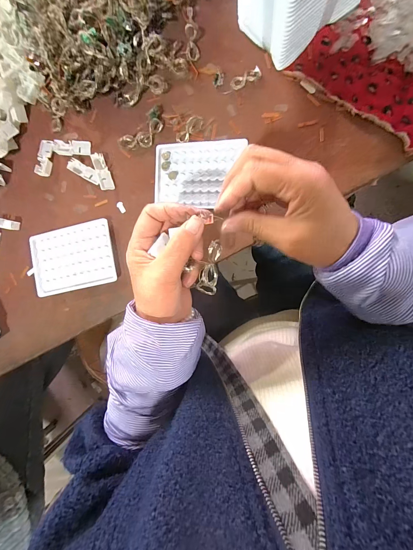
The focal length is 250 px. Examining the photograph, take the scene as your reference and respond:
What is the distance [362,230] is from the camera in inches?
7.98

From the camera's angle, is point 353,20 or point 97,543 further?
point 353,20

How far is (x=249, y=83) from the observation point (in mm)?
346

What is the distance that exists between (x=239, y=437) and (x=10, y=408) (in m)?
0.75

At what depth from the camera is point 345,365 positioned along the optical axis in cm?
23.2

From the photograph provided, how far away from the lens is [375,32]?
320 millimetres

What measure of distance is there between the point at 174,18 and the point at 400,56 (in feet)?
1.02

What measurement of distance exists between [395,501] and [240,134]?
39.4 cm

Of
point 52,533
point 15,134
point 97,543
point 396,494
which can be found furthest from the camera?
point 15,134

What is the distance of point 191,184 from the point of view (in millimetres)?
355

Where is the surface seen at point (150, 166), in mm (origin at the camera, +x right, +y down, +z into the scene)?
(-81, -159, 364)

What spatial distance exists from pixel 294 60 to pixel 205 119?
0.14 m

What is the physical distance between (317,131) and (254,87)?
10.7 centimetres

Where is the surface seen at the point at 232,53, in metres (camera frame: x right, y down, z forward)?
(0.038, -0.318, 0.357)

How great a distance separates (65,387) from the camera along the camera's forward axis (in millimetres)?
1158

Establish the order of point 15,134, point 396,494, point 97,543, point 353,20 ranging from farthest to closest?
point 15,134 → point 353,20 → point 97,543 → point 396,494

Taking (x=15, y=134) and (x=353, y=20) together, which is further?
(x=15, y=134)

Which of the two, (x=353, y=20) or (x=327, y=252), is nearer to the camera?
(x=327, y=252)

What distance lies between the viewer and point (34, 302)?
396 millimetres

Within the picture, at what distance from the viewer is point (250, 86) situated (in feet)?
1.14

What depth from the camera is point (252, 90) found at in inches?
13.71

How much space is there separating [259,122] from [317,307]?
0.889 ft

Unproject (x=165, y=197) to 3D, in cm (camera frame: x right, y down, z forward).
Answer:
(-6.0, -11.3, 36.1)
